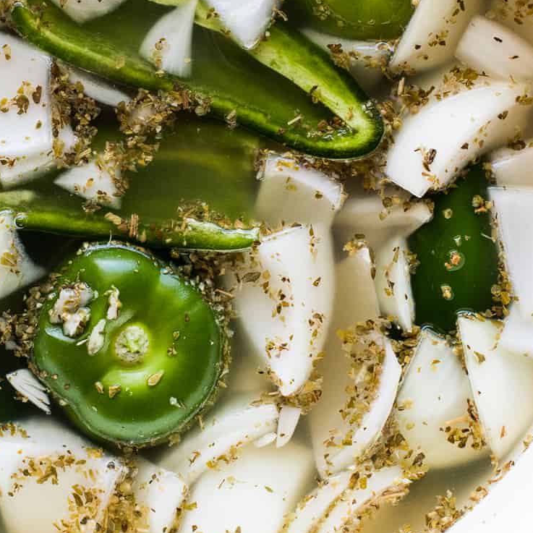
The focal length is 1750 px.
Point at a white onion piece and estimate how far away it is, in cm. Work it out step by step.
Position in the image: (354, 372)
Opposite edges: (340, 470), (364, 246)
Apparent span = √((364 - 340)² + (470 - 246)²) = 225 px
Physical span ≈ 5.6 cm
Distance = focal length · physical span / apparent span = 1750 · 5.6 / 225 = 43.6 cm
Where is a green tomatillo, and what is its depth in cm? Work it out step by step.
Position in the image: (127, 346)
Opposite edges: (77, 254), (176, 431)
Apparent span = √((176 - 77)² + (431 - 254)²) = 203 px
Physical span ≈ 4.9 cm
Distance = focal length · physical span / apparent span = 1750 · 4.9 / 203 = 42.2 cm
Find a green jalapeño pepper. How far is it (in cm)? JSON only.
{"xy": [219, 66], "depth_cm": 43.2}
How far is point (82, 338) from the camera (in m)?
0.419
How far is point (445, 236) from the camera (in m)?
0.431
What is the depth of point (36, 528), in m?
0.436
